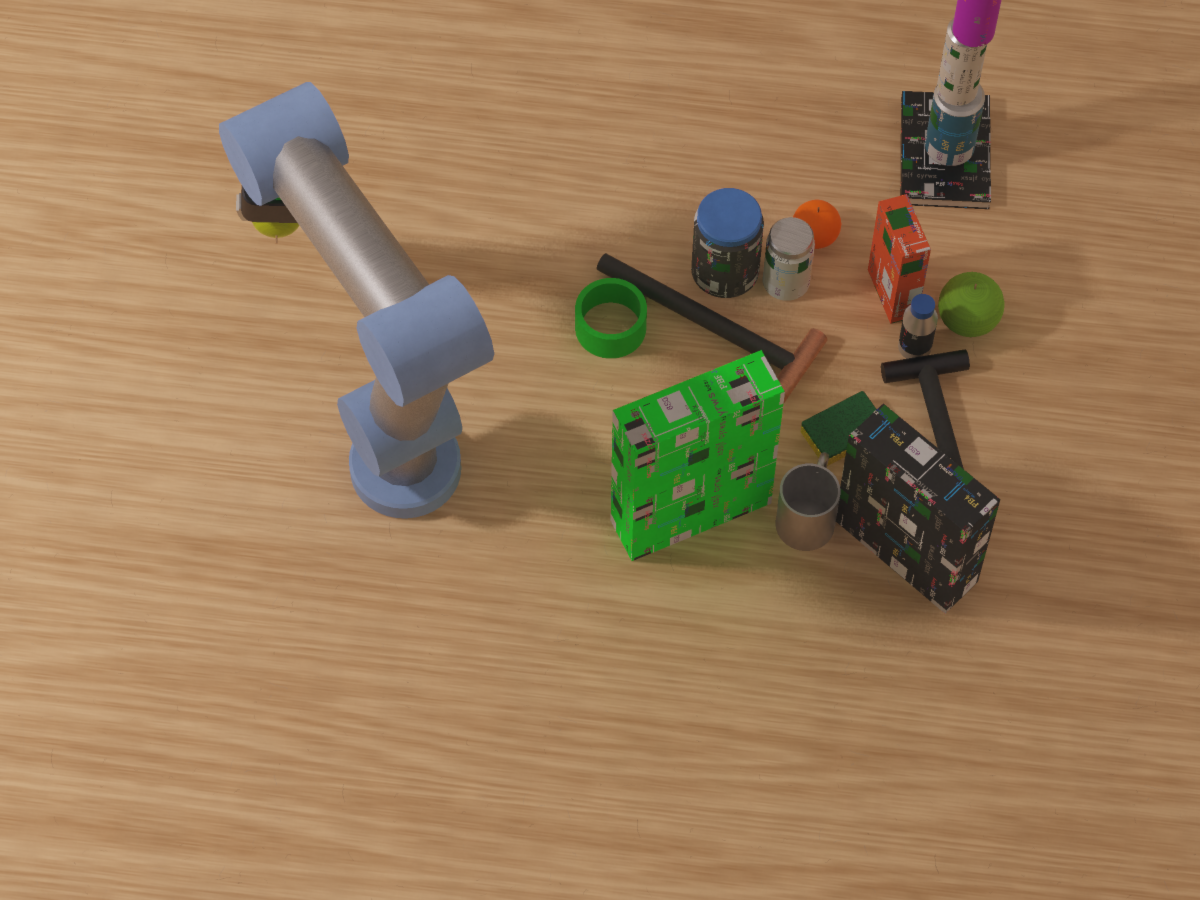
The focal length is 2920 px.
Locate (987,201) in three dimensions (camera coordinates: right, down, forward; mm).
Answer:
(510, -327, 3847)

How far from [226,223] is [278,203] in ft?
1.10

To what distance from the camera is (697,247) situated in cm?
372.5

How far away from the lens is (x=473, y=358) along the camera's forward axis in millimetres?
3211

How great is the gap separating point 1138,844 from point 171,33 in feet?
5.55

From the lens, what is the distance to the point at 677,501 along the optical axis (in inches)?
138.77

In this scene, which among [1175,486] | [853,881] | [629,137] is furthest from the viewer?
[629,137]

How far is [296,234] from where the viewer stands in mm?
3838

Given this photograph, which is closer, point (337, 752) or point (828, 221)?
point (337, 752)

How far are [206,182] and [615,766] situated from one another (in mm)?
991

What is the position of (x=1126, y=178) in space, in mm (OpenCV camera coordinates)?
(700, -361, 3886)

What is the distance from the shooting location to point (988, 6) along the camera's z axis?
3.57m

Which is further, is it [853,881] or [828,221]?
[828,221]

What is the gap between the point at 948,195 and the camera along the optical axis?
3.85 meters

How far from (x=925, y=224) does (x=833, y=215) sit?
0.456ft

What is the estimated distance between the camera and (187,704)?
3520 mm

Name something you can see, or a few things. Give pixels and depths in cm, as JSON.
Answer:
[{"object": "can", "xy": [959, 70], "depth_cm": 369.9}]

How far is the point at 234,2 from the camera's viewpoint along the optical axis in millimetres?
4017
